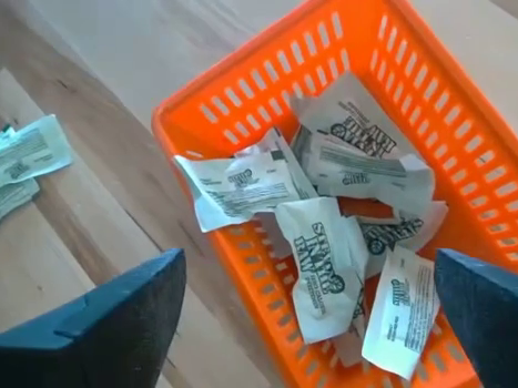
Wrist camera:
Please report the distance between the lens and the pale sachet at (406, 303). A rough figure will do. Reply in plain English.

Along the camera's viewing axis, the pale sachet at (406, 303) is 15cm out.

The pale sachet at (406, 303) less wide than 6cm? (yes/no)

yes

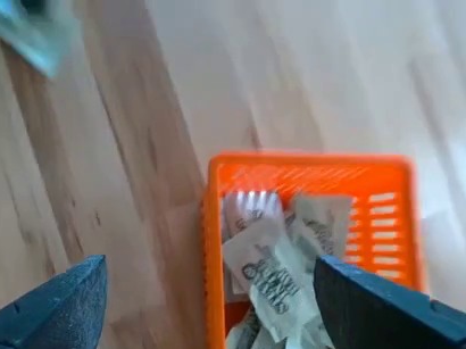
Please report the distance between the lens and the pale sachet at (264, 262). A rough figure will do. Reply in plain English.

Along the camera's viewing axis, the pale sachet at (264, 262) is 20cm out.

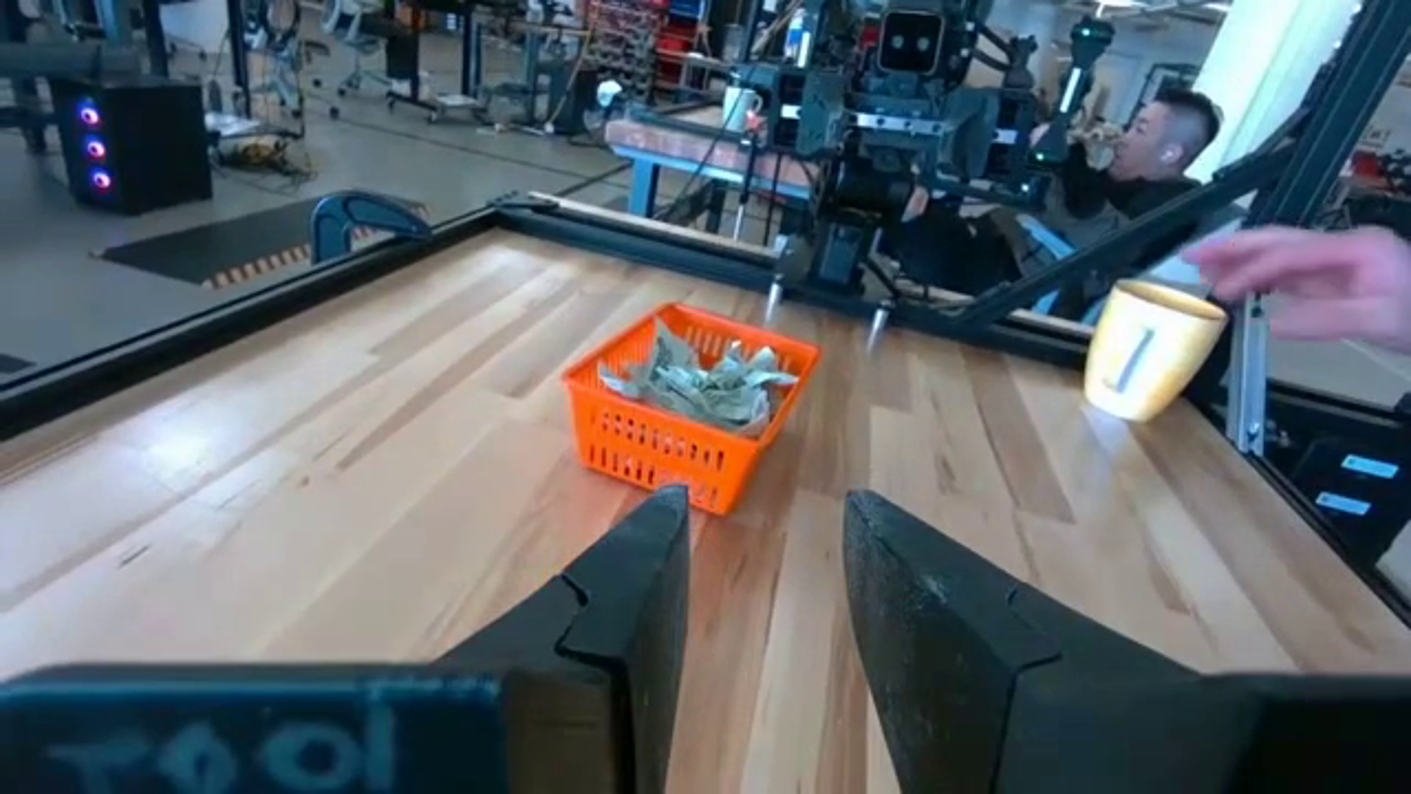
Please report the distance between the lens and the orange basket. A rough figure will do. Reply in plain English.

Along the camera's viewing axis, the orange basket is 37cm out.

